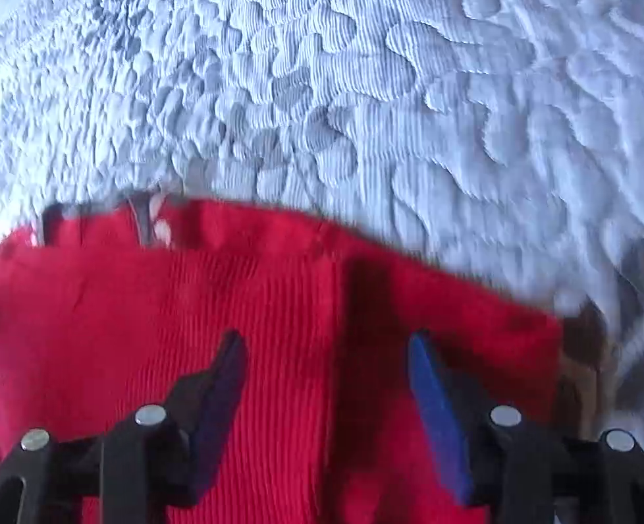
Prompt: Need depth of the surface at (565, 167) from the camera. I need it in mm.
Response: 120 mm.

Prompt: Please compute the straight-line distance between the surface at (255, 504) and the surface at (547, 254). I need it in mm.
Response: 134 mm.

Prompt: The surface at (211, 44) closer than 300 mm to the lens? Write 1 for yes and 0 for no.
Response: 1

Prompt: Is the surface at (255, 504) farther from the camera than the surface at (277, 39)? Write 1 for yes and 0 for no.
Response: 0

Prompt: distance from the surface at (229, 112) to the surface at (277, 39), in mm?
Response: 50 mm.

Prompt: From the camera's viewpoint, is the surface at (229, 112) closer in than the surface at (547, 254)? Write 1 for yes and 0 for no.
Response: 0

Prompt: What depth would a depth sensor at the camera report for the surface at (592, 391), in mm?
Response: 108 mm.

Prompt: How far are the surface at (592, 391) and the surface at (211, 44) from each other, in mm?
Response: 273 mm.

